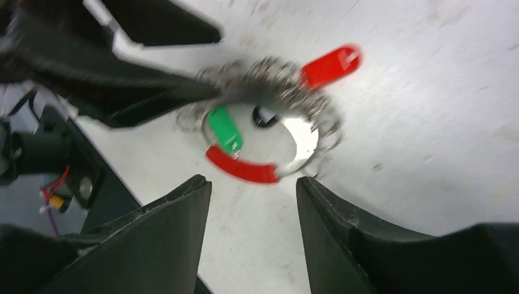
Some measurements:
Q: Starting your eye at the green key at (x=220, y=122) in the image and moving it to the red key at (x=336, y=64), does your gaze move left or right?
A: right
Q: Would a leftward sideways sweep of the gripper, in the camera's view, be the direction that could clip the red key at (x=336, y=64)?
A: no
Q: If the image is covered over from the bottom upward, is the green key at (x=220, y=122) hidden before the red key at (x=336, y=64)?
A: yes
